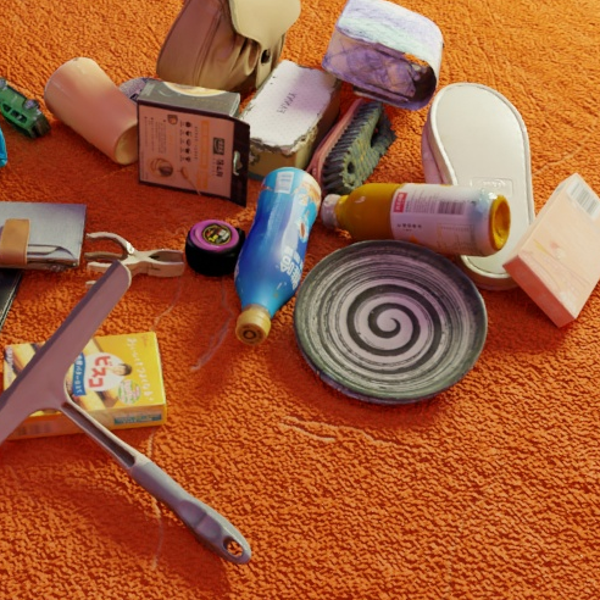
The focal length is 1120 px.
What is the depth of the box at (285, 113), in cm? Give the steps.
Opposite edges: (319, 69), (252, 177)
Actual size ≈ 14.5 cm
Apparent size = sqrt((319 - 252)^2 + (177 - 69)^2) = 127 px
Distance = focal length * actual size / apparent size = 1120 * 14.5 / 127 = 127.9 cm
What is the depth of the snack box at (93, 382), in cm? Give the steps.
Opposite edges: (3, 385), (161, 369)
Actual size ≈ 14.1 cm
Apparent size = sqrt((161 - 3)^2 + (385 - 369)^2) = 159 px
Distance = focal length * actual size / apparent size = 1120 * 14.1 / 159 = 99.3 cm
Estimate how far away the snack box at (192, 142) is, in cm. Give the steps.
Opposite edges: (192, 86), (192, 193)
Actual size ≈ 11.3 cm
Apparent size = 193 - 86 = 107 px
Distance = focal length * actual size / apparent size = 1120 * 11.3 / 107 = 118.3 cm
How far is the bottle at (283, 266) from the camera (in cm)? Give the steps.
Opposite edges: (301, 169), (245, 342)
Actual size ≈ 17.8 cm
Apparent size = sqrt((301 - 245)^2 + (342 - 169)^2) = 182 px
Distance = focal length * actual size / apparent size = 1120 * 17.8 / 182 = 109.5 cm
